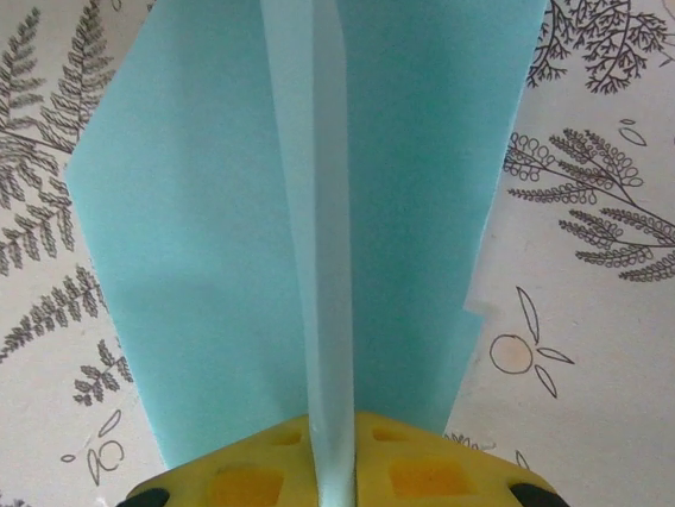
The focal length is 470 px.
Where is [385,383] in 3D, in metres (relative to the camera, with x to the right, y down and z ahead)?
(0.010, 0.027, 0.095)

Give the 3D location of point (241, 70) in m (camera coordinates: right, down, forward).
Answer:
(-0.023, -0.043, 0.109)

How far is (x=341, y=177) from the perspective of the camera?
0.334 ft

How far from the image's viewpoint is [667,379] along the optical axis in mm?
91

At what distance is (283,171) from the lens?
0.10 meters

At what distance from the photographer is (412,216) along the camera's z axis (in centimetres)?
10.0

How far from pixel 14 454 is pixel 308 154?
9.3 centimetres

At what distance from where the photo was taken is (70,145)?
4.48 inches

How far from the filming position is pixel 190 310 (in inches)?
3.99

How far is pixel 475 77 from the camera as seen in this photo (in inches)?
4.05

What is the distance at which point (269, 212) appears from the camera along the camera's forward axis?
103mm

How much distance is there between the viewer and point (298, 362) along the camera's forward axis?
3.84 inches

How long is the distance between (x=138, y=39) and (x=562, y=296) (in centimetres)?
11.7

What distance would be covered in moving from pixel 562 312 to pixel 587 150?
0.04 meters

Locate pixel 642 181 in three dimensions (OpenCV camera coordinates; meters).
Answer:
(0.065, -0.015, 0.099)

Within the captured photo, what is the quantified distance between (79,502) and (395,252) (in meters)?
0.09

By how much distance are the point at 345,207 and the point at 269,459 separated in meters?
0.05

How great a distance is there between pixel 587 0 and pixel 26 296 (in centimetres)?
14.8
